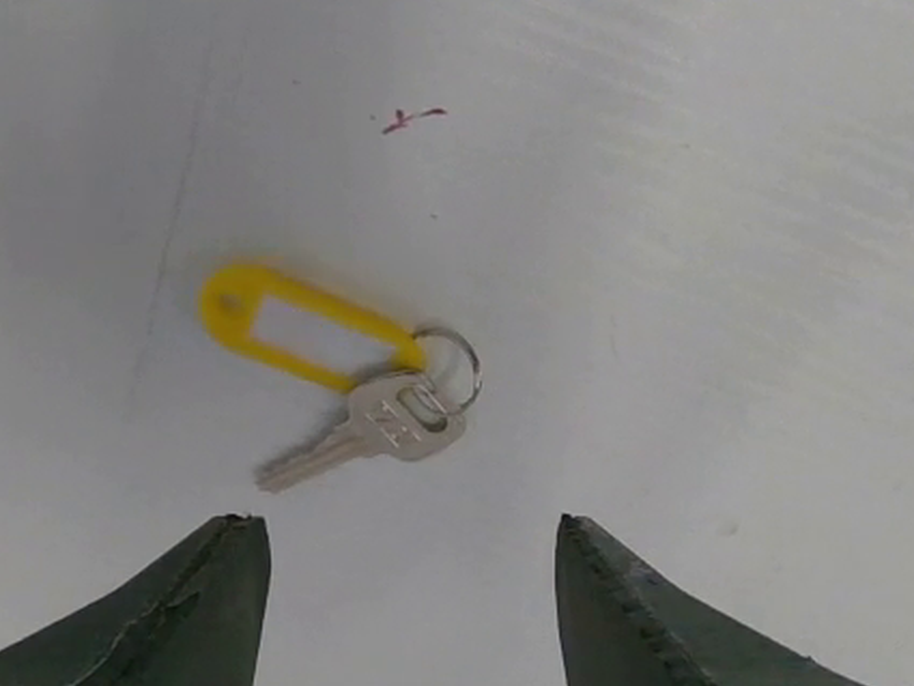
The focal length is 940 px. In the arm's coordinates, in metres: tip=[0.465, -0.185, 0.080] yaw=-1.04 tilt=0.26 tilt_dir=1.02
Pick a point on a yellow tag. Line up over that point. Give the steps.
Yellow tag: at (241, 284)
Going straight down, the gripper lands at: (447, 340)
Gap right in the image ~ -0.043 m
Gap up in the image ~ 0.011 m
Image right, in the arm's axes = (cos(yaw), sin(yaw)) = (cos(-1.04), sin(-1.04)) = (0.506, -0.862)
Image up, in the arm's axes = (-sin(yaw), cos(yaw)) = (0.862, 0.506)
Move = gap right * image right + gap up * image up = -0.043 * (0.506, -0.862) + 0.011 * (0.862, 0.506) = (-0.012, 0.043) m
New position = tip + move = (0.465, -0.185) + (-0.012, 0.043) = (0.453, -0.142) m
Length of the move = sqrt((-0.012)**2 + 0.043**2) = 0.045 m
Lined up already (within 0.02 m)? 0.045 >= 0.02, so no
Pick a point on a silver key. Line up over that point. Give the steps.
Silver key: at (401, 424)
Going straight down, the gripper lands at: (447, 340)
Gap right in the image ~ -0.010 m
Gap up in the image ~ -0.023 m
Image right, in the arm's axes = (cos(yaw), sin(yaw)) = (cos(-1.04), sin(-1.04)) = (0.506, -0.862)
Image up, in the arm's axes = (-sin(yaw), cos(yaw)) = (0.862, 0.506)
Move = gap right * image right + gap up * image up = -0.010 * (0.506, -0.862) + (-0.023) * (0.862, 0.506) = (-0.025, -0.003) m
New position = tip + move = (0.465, -0.185) + (-0.025, -0.003) = (0.440, -0.188) m
Length of the move = sqrt((-0.025)**2 + (-0.003)**2) = 0.025 m
Lined up already (within 0.02 m)? 0.025 >= 0.02, so no
